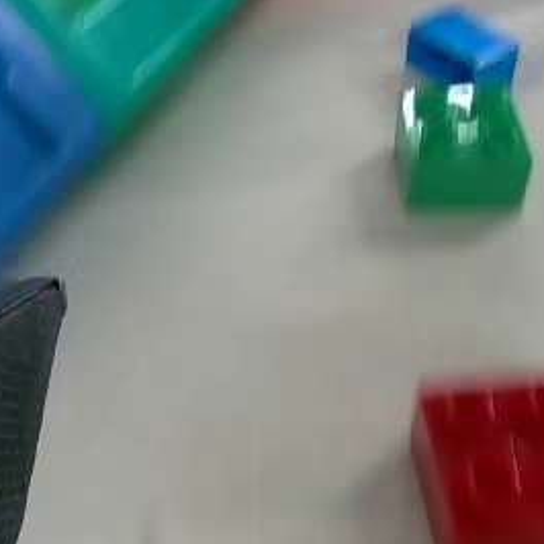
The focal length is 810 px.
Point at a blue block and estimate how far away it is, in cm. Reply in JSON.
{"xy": [461, 43], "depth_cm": 25.2}
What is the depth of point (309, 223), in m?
0.217
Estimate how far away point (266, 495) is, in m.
0.161
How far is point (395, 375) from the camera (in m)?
0.179
